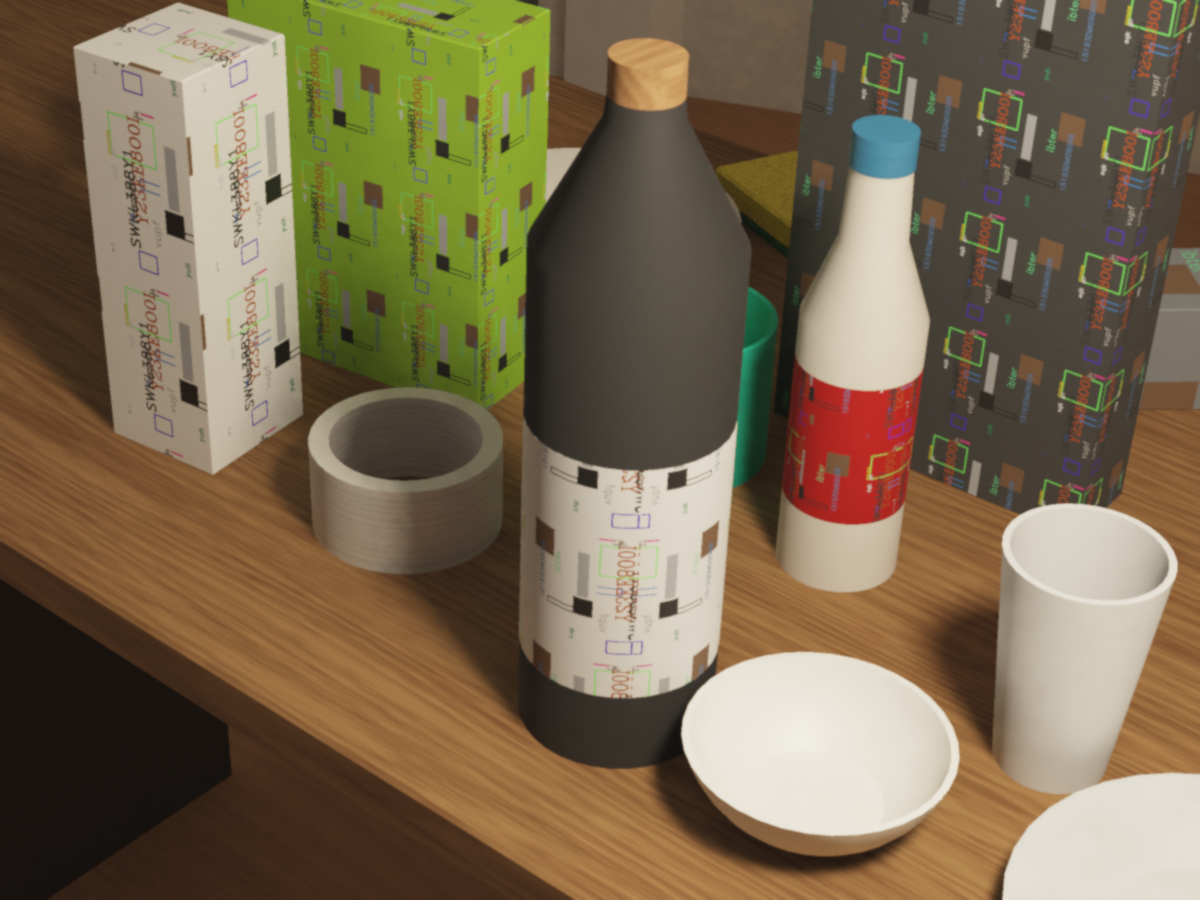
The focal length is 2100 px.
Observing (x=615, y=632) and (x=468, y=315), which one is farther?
(x=468, y=315)

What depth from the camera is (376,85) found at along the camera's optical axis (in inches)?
42.30

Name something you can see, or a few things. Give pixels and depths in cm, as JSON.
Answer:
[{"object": "box", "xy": [414, 182], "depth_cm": 109.1}, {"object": "bottle", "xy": [628, 425], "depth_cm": 81.5}]

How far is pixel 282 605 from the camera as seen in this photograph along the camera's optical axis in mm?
1000

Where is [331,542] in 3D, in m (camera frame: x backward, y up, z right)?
(-1.032, -0.045, -0.132)

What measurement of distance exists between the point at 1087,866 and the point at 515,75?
0.481 m

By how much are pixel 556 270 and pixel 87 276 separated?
553 mm

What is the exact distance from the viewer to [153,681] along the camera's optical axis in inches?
83.98

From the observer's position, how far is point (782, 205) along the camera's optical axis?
132.2 centimetres

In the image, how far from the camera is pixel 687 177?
0.786 m

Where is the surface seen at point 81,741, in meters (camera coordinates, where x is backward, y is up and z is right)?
(-2.081, -0.288, -0.513)

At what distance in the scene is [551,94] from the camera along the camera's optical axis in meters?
1.515

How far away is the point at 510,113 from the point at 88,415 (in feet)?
0.927

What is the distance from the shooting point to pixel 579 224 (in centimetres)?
79.0

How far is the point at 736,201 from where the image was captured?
1352mm

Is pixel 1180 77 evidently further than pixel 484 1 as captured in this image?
No

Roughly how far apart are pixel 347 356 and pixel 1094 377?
412mm
